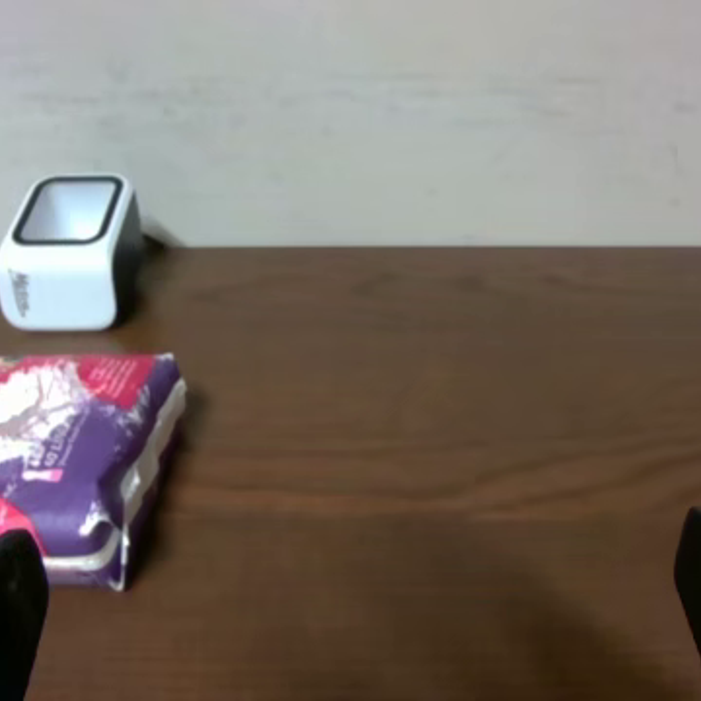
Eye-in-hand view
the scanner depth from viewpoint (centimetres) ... 45.1
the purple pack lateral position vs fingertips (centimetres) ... left 14.0
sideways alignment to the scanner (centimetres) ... left 19.9
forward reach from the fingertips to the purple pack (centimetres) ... 15.3
